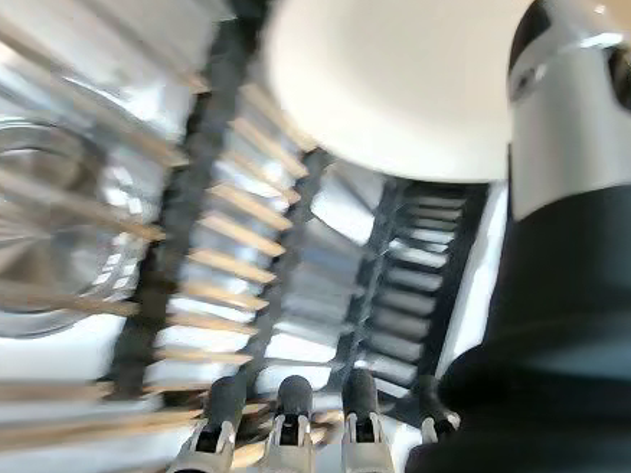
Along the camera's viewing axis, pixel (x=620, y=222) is six centimetres out.
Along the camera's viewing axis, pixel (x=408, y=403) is thirty centimetres out.
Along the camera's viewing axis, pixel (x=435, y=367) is thirty centimetres out.
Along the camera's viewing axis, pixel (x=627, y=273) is five centimetres out.
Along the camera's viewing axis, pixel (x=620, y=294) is five centimetres out.
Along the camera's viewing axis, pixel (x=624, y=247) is six centimetres out.
